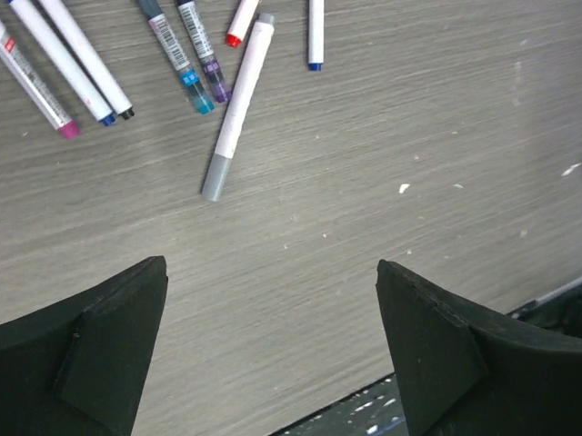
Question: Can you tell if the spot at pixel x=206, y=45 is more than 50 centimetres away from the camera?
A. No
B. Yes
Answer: A.

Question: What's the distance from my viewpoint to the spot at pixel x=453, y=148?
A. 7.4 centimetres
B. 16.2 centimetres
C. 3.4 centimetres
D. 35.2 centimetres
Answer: D.

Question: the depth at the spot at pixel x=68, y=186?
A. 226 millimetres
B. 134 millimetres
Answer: A.

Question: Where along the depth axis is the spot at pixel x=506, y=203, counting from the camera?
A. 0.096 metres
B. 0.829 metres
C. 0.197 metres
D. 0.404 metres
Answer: D.

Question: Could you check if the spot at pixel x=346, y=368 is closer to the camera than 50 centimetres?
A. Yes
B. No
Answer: A.

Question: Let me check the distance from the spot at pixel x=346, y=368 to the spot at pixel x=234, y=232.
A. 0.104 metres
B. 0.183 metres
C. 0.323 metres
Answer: B.

